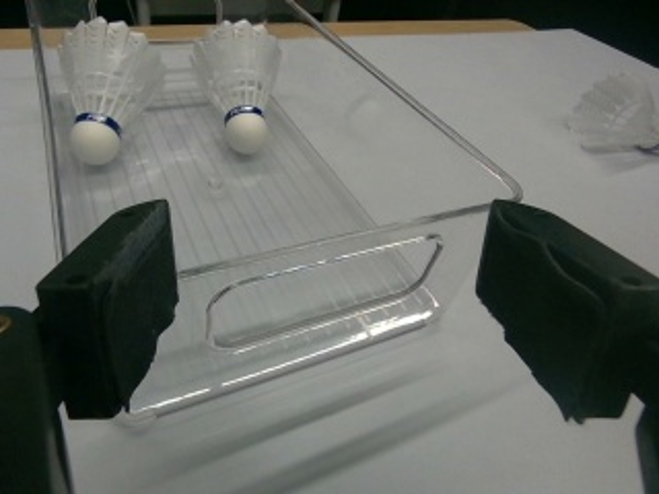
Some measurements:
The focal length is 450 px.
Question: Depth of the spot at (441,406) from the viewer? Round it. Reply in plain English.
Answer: About 19 centimeters from the camera.

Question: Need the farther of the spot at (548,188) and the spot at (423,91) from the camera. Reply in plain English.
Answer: The spot at (423,91), by depth.

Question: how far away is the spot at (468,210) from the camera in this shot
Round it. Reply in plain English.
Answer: That's 15 centimeters.

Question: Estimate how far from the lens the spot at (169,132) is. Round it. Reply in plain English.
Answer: Estimated at 29 centimeters.

